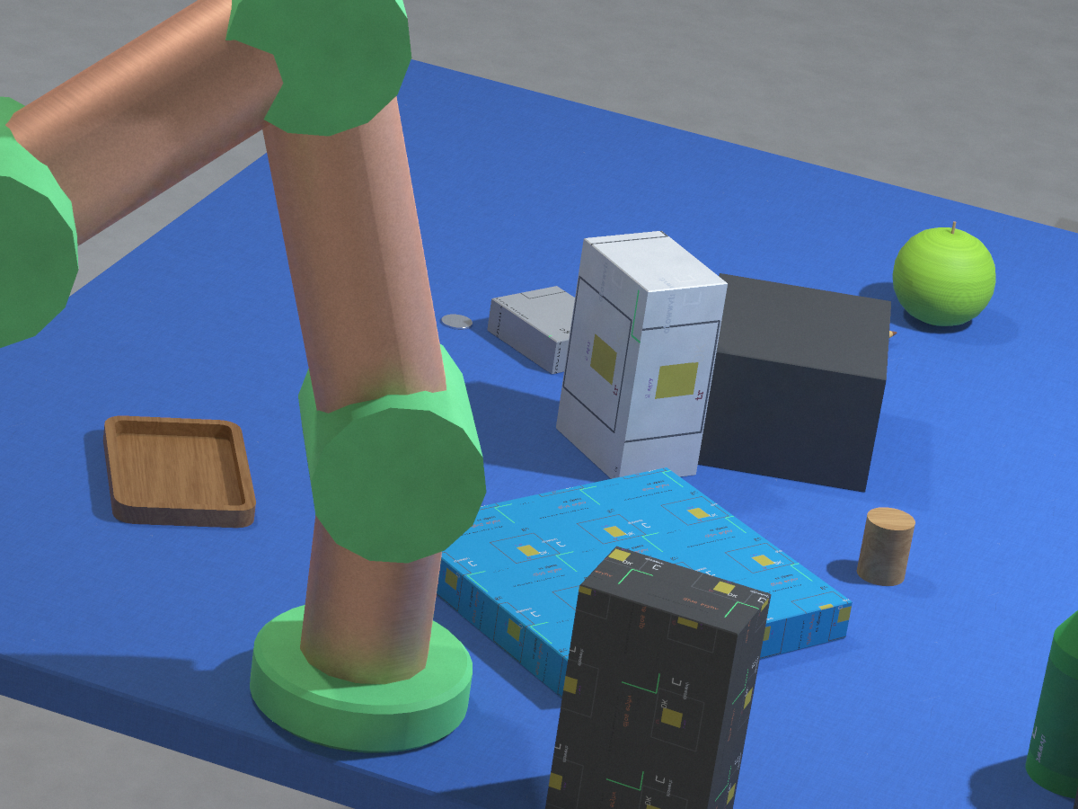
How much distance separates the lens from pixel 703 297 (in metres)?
2.69

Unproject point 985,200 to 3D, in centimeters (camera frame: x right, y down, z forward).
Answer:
(63.0, -28.7, 528.0)

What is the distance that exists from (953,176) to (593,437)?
2.67 meters

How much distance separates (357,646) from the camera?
2346 mm

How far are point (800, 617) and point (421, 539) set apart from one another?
34.7cm

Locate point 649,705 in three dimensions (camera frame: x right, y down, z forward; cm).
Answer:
(6.6, 18.1, 225.7)

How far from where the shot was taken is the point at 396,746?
7.708ft

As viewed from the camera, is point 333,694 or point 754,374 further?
point 754,374

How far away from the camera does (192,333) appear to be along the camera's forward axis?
2.87 m

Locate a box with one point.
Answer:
(640, 354)

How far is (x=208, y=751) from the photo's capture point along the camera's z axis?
236.8cm

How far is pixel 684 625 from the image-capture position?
2227mm

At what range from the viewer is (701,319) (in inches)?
106.29

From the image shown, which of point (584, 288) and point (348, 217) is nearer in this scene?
point (348, 217)

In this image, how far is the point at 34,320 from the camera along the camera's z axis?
208.3 cm

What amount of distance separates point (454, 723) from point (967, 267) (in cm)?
82.4

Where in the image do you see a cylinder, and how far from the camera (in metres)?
(886, 546), 2.631 metres

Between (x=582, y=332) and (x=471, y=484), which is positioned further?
(x=582, y=332)

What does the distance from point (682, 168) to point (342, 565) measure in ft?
3.48
